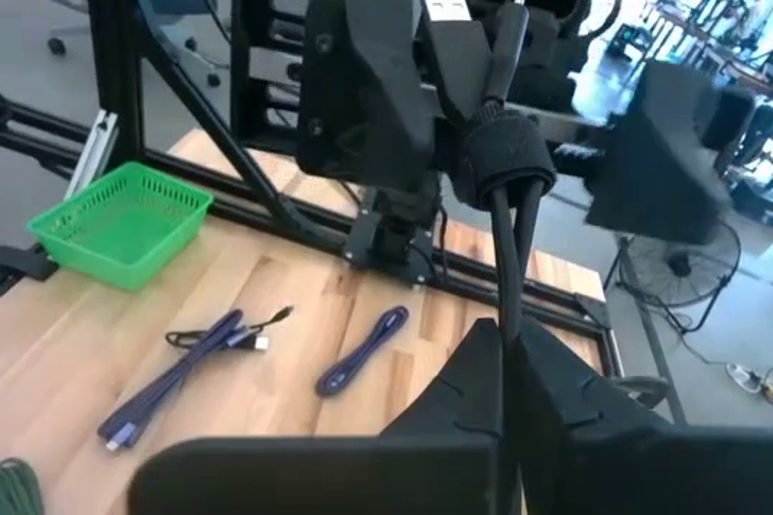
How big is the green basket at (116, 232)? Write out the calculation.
Actual size ≈ 15.3 cm
Edges: (71, 267), (170, 177)
Size in the image = sqrt((170 - 71)^2 + (267 - 177)^2) = 134 px
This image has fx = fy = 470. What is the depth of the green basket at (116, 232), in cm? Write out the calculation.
Distance from the camera = focal length * actual size / size in the image = 470 * 15.3 / 134 = 53.7 cm
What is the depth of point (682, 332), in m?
2.443
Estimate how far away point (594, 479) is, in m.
0.055
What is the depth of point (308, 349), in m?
0.552
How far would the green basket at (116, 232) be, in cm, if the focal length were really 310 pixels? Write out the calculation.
Distance from the camera = focal length * actual size / size in the image = 310 * 15.3 / 134 = 35.4 cm
